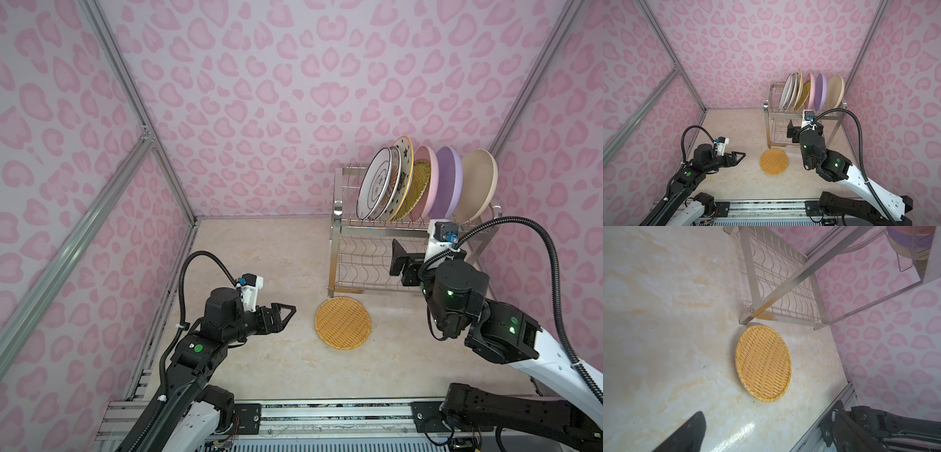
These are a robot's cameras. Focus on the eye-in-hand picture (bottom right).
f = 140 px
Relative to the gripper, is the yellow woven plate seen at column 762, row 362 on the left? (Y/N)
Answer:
Y
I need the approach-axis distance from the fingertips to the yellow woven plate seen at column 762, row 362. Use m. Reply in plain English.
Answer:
0.219 metres.
